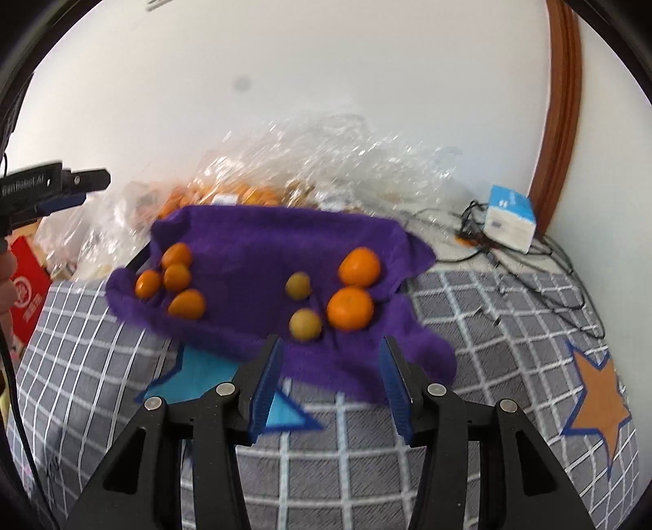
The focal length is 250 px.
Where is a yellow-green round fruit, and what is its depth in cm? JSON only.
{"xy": [304, 323], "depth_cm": 20.4}
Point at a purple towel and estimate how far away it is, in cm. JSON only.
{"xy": [247, 251], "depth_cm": 31.3}
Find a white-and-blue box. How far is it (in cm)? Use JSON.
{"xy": [510, 223], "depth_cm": 31.9}
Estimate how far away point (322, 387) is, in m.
0.18
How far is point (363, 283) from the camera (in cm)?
24.6
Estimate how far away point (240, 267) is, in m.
0.29
